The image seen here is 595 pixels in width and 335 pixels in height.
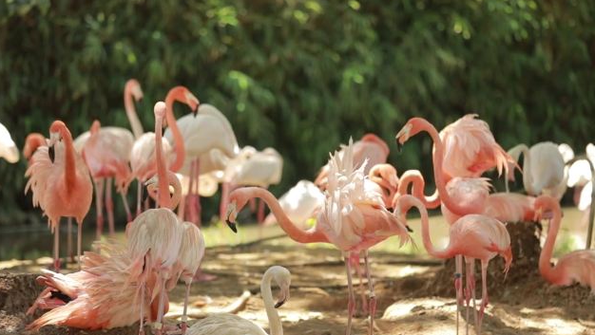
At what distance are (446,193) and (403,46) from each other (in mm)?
12891

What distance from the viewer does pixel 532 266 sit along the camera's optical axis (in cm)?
1125

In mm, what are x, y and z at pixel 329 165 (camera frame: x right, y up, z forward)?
(138, 8, 8695)

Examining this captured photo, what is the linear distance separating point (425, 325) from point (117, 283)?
2310 millimetres

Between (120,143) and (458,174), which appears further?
(120,143)

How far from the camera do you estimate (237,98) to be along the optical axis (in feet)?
68.9

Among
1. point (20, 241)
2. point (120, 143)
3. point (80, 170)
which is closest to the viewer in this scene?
point (80, 170)

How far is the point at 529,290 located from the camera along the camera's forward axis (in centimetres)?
1094

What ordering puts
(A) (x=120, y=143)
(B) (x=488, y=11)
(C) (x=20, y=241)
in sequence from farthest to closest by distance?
(B) (x=488, y=11) → (C) (x=20, y=241) → (A) (x=120, y=143)

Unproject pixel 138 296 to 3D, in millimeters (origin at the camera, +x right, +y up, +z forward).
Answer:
(-587, -477, 7397)

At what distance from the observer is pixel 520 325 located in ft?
31.4

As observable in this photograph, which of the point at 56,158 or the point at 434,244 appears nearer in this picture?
the point at 56,158

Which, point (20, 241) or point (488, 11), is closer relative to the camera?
point (20, 241)

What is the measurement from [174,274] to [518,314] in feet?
9.62

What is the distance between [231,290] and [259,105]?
964 cm

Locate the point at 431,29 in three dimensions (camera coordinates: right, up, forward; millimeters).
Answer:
(1560, 1599, 23261)

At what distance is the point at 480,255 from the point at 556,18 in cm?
1638

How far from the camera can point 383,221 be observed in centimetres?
840

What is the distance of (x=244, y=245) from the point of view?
1584 cm

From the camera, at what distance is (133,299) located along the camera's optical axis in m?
7.43

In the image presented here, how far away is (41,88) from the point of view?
2137 cm

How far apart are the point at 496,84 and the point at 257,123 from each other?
4375mm

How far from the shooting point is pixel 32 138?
14.7 metres
